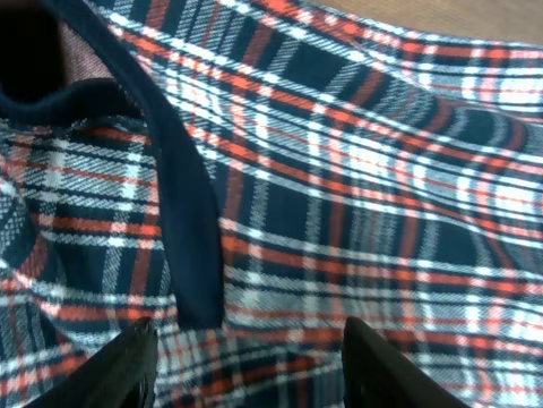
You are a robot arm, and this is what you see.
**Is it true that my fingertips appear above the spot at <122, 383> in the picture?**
yes

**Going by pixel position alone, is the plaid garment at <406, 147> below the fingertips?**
no

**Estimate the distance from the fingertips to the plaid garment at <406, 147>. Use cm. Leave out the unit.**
13.5

